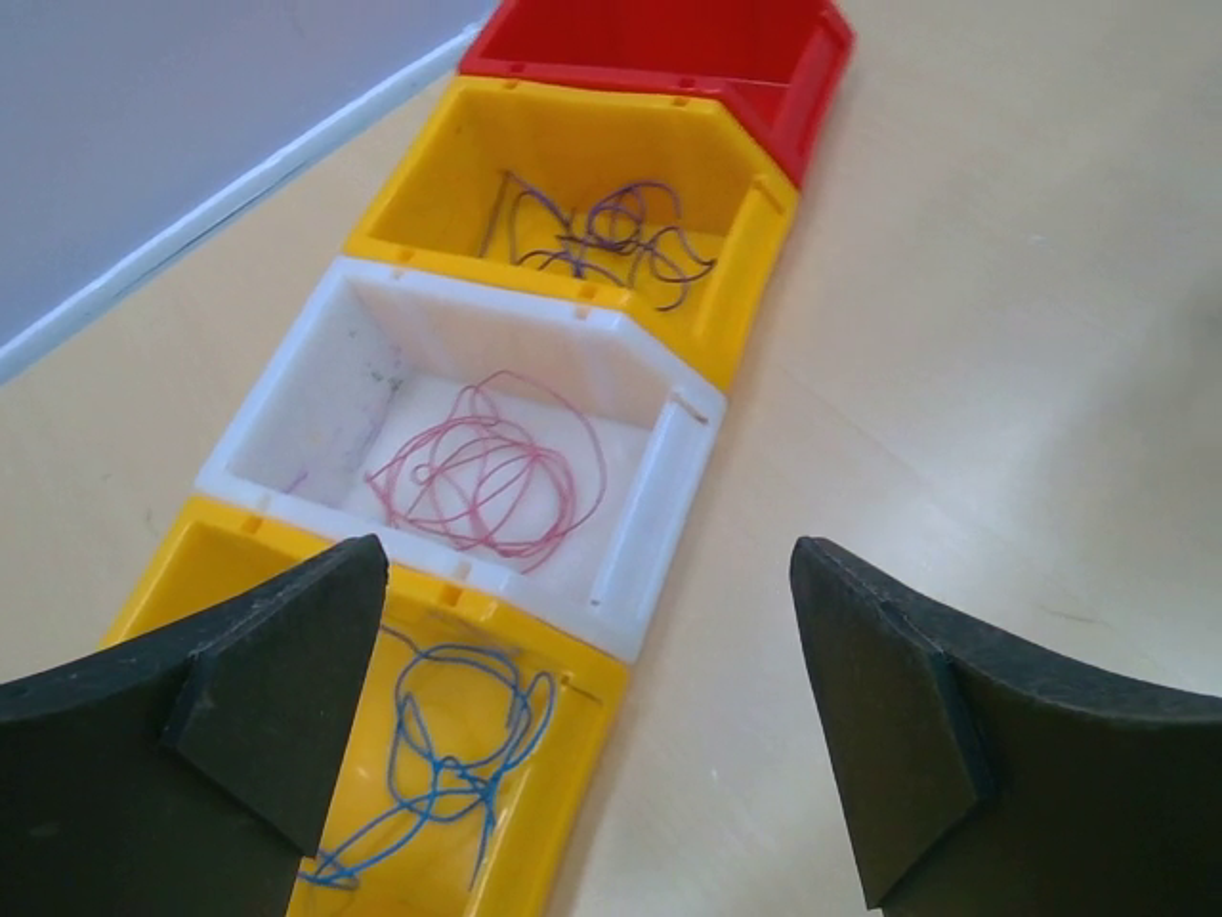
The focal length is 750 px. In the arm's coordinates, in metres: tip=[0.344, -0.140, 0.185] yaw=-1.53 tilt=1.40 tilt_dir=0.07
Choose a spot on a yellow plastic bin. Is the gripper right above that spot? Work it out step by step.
Yellow plastic bin: pixel (579, 144)
Where the gripper would land: (687, 714)
Error right in the picture ≈ -0.033 m
Error up in the picture ≈ 0.267 m
Picture right, in the arm's axes = (cos(yaw), sin(yaw)) = (cos(-1.53), sin(-1.53)) = (0.041, -0.999)
Picture up, in the arm's axes = (-sin(yaw), cos(yaw)) = (0.999, 0.041)
Move = error right · picture right + error up · picture up = -0.033 · (0.041, -0.999) + 0.267 · (0.999, 0.041) = (0.265, 0.044) m
Goal = tip + move = (0.344, -0.140) + (0.265, 0.044) = (0.609, -0.096) m
Length of the move = √(0.265² + 0.044²) = 0.269 m
Lined up (within 0.02 m)? 0.269 ≥ 0.02, so no
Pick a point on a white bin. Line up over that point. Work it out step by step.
White bin: pixel (371, 367)
Where the gripper would land: (687, 714)
Error right in the picture ≈ -0.140 m
Error up in the picture ≈ 0.159 m
Picture right, in the arm's axes = (cos(yaw), sin(yaw)) = (cos(-1.53), sin(-1.53)) = (0.041, -0.999)
Picture up, in the arm's axes = (-sin(yaw), cos(yaw)) = (0.999, 0.041)
Move = error right · picture right + error up · picture up = -0.140 · (0.041, -0.999) + 0.159 · (0.999, 0.041) = (0.153, 0.146) m
Goal = tip + move = (0.344, -0.140) + (0.153, 0.146) = (0.497, 0.006) m
Length of the move = √(0.153² + 0.146²) = 0.211 m
Lined up before the move (within 0.02 m)? 0.211 ≥ 0.02, so no
